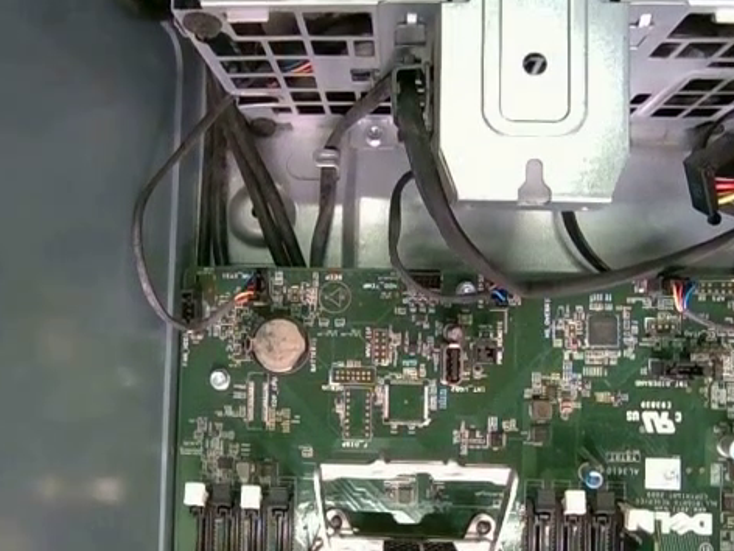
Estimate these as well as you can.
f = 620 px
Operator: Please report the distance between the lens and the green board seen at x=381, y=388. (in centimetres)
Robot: 23.4
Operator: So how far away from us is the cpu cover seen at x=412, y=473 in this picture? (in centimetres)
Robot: 23.1
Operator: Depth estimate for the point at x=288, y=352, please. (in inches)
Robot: 9.1
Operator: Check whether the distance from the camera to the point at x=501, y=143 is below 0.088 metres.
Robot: No.
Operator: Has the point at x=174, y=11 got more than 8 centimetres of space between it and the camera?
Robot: Yes.
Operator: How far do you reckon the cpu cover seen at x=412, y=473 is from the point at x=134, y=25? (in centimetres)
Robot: 18.4
